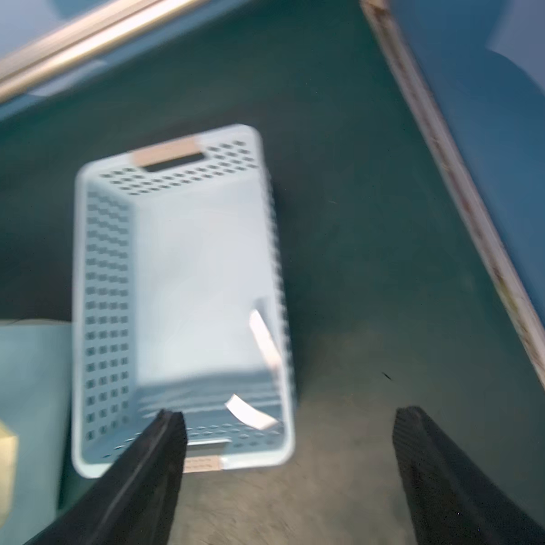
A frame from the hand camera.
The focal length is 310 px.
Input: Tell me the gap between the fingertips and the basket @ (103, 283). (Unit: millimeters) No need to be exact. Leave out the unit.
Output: 343
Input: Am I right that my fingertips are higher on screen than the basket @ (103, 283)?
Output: no
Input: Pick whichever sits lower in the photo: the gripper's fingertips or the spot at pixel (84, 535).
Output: the spot at pixel (84, 535)
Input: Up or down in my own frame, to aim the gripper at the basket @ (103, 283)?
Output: down
